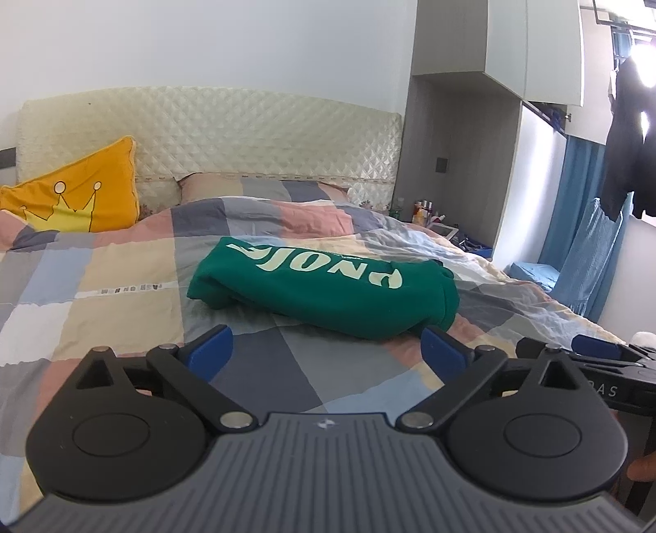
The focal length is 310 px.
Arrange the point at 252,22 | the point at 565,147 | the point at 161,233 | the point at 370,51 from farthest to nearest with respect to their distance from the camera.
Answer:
the point at 565,147
the point at 370,51
the point at 252,22
the point at 161,233

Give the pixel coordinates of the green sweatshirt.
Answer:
[324,287]

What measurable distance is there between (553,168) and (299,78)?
1.725m

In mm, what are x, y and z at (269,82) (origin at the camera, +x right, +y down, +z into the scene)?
(-263, -807, 1244)

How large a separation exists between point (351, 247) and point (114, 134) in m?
1.079

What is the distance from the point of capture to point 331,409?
396mm

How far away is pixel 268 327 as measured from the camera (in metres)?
0.553

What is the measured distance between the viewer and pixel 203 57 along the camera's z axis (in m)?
1.072

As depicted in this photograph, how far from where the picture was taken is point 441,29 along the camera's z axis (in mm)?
1176

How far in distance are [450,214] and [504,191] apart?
412 millimetres

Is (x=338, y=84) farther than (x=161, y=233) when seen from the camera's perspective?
Yes

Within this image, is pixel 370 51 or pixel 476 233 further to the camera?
pixel 476 233

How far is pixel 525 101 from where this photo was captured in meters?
1.212

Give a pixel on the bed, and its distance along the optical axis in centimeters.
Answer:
(123, 295), 56.7 centimeters

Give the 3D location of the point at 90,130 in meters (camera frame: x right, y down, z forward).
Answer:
(-0.991, -0.529, 0.919)

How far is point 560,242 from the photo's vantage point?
5.547ft

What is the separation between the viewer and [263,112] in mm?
1241

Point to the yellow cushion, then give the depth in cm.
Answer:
[82, 193], 86.4 cm

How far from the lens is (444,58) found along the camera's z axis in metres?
1.199

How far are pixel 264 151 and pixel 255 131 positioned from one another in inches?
3.97
